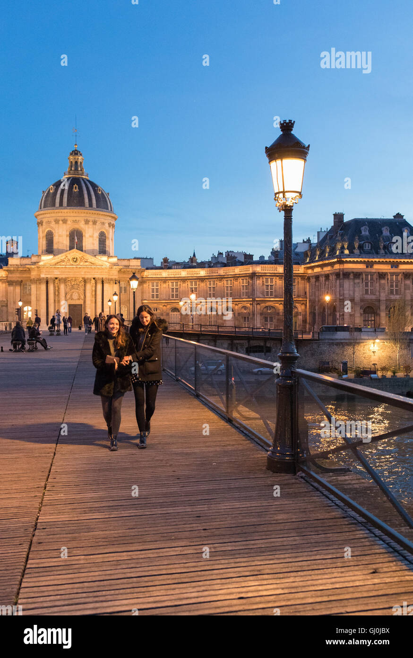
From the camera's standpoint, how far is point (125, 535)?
462cm

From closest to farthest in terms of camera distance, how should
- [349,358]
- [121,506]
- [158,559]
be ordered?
1. [158,559]
2. [121,506]
3. [349,358]

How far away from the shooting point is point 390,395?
427cm

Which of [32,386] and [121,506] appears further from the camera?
[32,386]

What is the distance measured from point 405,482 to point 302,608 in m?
20.7

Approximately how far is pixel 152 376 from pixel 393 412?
126 inches

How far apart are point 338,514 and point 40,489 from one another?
9.99ft

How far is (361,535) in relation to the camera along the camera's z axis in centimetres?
463

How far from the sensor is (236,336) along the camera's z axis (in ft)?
158

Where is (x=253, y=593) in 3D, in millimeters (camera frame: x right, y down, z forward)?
(313, 1761, 3695)

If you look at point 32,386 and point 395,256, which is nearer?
point 32,386

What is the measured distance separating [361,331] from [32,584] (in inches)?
2113

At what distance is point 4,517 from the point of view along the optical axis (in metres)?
5.06

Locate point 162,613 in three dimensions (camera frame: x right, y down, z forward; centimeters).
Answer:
(-28, 177, 346)

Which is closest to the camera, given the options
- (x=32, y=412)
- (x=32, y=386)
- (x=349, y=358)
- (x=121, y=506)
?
(x=121, y=506)

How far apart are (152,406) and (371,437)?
377 cm

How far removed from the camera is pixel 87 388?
45.4 feet

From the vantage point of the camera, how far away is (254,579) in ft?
12.7

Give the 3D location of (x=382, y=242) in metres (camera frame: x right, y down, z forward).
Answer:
(23.24, -11.39, 73.25)

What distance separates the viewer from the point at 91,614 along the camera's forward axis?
11.3ft

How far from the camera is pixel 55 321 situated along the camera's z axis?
180 ft

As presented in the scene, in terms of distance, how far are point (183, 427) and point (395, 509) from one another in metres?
4.97
